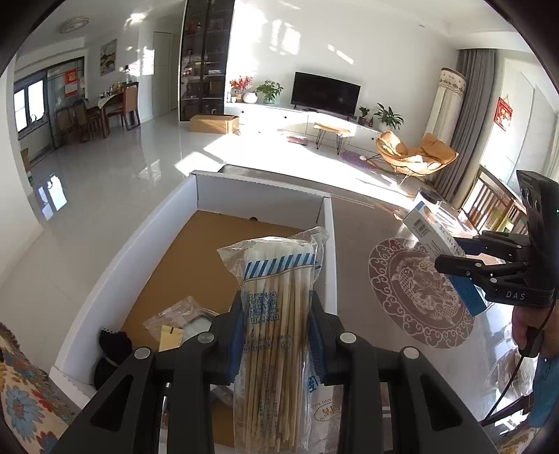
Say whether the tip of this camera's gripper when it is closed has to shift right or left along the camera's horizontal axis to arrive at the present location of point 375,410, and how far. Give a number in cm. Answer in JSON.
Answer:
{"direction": "right", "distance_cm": 3.0}

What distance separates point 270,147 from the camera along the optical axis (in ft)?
7.443

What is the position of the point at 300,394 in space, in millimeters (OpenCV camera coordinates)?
(14, 79, 91)

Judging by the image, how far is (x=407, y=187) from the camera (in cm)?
205.8

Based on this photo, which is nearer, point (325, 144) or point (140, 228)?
point (140, 228)

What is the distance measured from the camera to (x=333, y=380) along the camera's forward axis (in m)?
0.067

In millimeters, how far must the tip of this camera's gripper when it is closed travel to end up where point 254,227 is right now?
359

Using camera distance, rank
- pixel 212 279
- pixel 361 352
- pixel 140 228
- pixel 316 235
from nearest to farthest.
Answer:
pixel 361 352 → pixel 316 235 → pixel 140 228 → pixel 212 279

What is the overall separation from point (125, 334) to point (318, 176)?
1.903 meters

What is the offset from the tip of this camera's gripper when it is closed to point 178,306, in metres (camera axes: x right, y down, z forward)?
(-0.141, 0.061, 0.154)

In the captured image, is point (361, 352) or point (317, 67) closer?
point (361, 352)

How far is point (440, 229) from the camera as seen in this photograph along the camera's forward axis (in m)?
0.179

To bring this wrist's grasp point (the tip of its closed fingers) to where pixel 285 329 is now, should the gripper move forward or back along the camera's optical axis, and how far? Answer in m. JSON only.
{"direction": "back", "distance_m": 0.026}

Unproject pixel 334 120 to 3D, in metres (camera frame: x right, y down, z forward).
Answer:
(0.781, -1.563, 2.380)

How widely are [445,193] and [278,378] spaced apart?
304.0 centimetres

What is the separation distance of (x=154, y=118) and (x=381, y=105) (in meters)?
4.057

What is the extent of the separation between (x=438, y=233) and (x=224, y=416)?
0.335 m

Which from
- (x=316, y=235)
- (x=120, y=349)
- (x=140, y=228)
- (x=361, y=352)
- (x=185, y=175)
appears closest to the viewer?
(x=361, y=352)

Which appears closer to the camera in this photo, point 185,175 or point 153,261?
point 153,261

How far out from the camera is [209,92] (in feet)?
8.120

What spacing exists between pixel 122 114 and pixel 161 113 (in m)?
1.095

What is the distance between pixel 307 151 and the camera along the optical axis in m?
2.328

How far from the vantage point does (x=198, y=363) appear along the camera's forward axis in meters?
0.063

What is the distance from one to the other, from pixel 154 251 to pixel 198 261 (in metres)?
0.086

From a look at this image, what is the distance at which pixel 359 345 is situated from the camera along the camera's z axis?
2.86 inches

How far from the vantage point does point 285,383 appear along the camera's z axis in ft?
0.304

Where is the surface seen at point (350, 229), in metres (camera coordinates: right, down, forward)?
(0.198, -0.032, 0.533)
